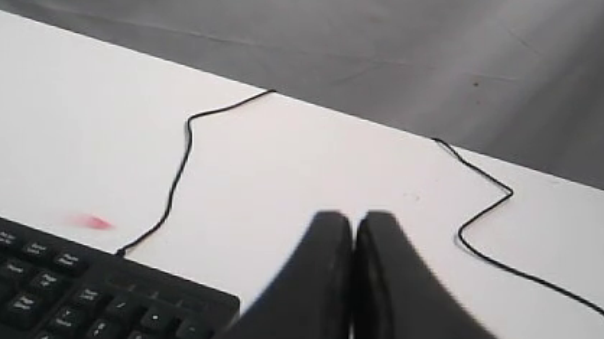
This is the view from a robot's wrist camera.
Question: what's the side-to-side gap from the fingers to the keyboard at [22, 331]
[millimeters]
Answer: Centering the tool tip on the keyboard at [22, 331] calls for a sideways translation of 152 mm to the left.

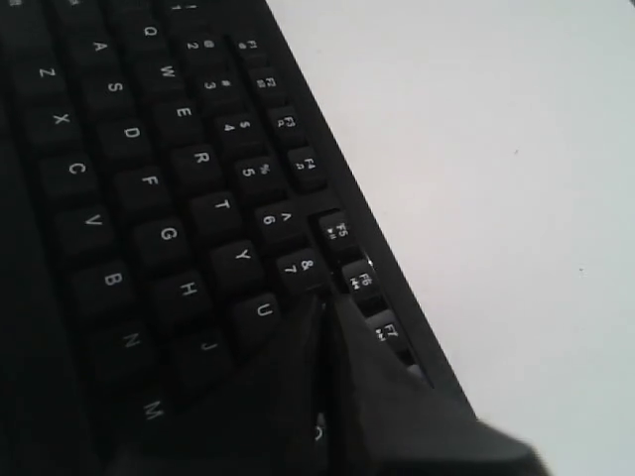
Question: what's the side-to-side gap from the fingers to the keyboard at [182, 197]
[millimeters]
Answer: Centering the tool tip on the keyboard at [182, 197] calls for a sideways translation of 45 mm to the left.

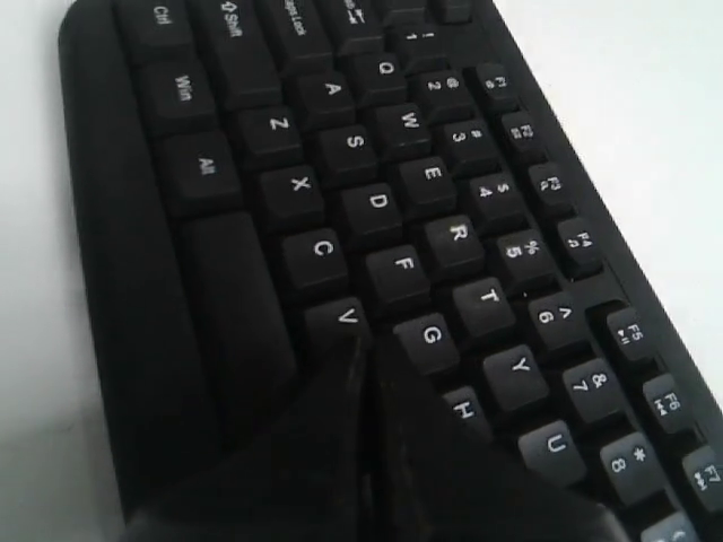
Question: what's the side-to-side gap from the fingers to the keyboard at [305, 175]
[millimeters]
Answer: Centering the tool tip on the keyboard at [305, 175] calls for a sideways translation of 16 mm to the left.

